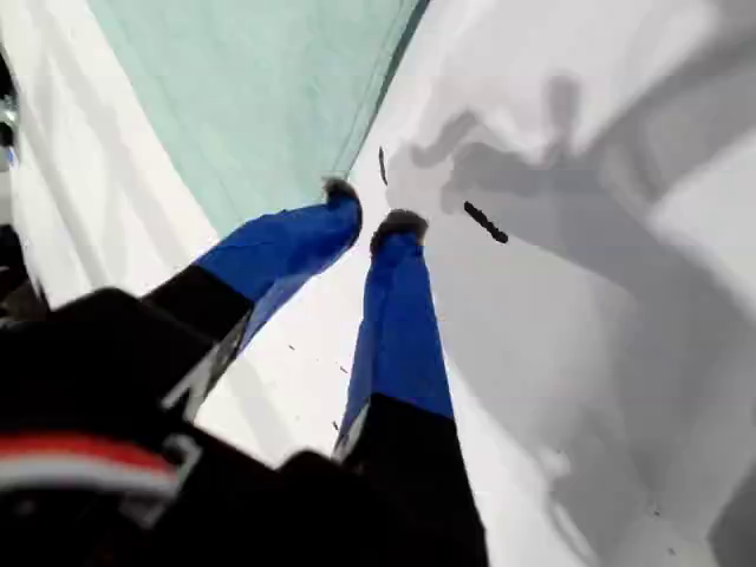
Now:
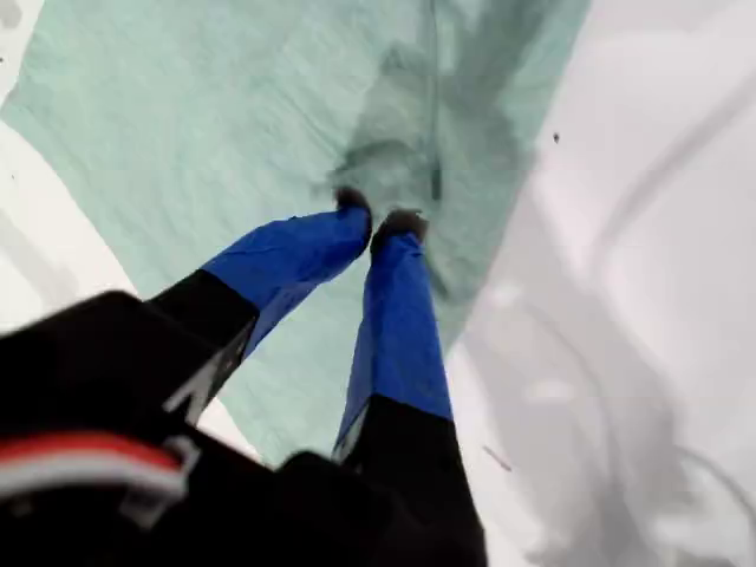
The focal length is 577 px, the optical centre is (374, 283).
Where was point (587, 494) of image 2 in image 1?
[582, 311]
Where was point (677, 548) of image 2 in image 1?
out of view
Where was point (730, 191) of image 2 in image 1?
out of view
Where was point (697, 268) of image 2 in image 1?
out of view
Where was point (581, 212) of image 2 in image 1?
out of view
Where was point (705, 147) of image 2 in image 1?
out of view
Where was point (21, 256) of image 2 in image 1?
[42, 114]
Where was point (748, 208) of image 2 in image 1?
out of view
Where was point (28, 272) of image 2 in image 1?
[48, 130]
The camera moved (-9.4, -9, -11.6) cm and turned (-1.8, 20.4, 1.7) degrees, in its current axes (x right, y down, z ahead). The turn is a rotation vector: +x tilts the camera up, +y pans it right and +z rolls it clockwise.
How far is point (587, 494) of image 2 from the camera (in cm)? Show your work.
Match in image 1: (582, 311)
Lens distortion: small
Corrected for the turn = (582, 311) rotated by (1.8, -20.4, -1.7) degrees = (369, 289)
Parallax in x = 369 - 587 = -218 px
Pixels from centre = 369 - 374 = -5 px
Depth = (focal length × move right - pixels from centre × move ahead) / parallax = (577 × (-9.4) - (-5) × (-11.6)) / (-218) = (-5423.8 - 58) / (-218) = -5481.8 / (-218) = 25.1 cm
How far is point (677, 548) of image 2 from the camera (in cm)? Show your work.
Match in image 1: out of view, so can't triangulate
Estimated depth ≈ 24.1 cm
